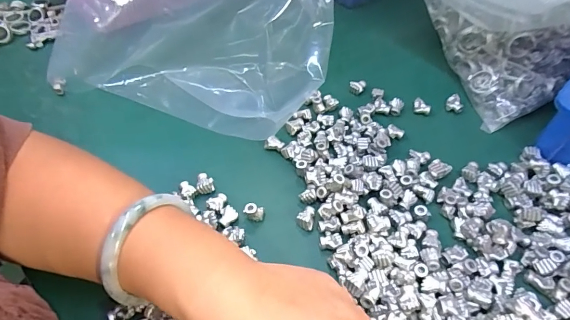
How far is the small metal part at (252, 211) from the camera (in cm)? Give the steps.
Endpoints: (243, 211), (264, 211)
Real span ≈ 1.7 cm
Apparent span = 264 - 243 = 21 px
Focal length ≈ 380 px
Depth = focal length × real span / apparent span = 380 × 1.7 / 21 = 30.8 cm
